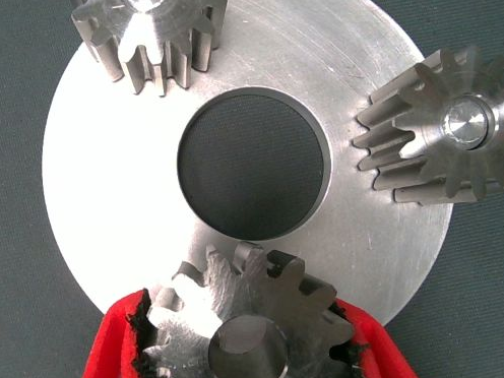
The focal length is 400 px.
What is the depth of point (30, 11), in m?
0.131
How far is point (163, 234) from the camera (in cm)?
12.6
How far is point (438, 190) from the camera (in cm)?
10.7
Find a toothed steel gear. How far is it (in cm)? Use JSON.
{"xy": [441, 140], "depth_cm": 10.4}
